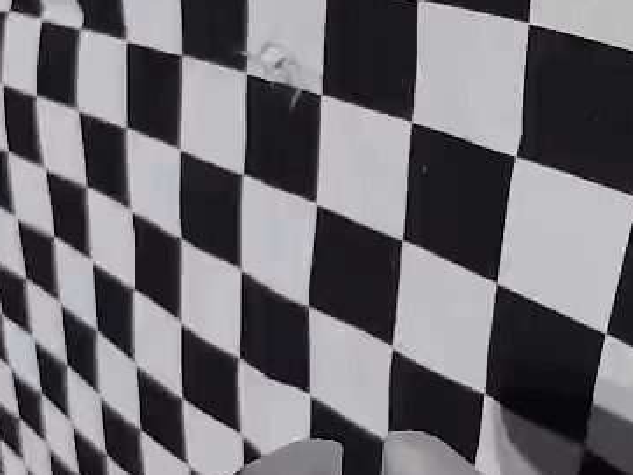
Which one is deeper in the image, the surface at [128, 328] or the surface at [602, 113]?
The surface at [128, 328]
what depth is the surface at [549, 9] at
About 4.9 inches
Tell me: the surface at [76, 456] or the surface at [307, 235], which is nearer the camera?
The surface at [307, 235]
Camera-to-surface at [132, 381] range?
About 9.3 inches
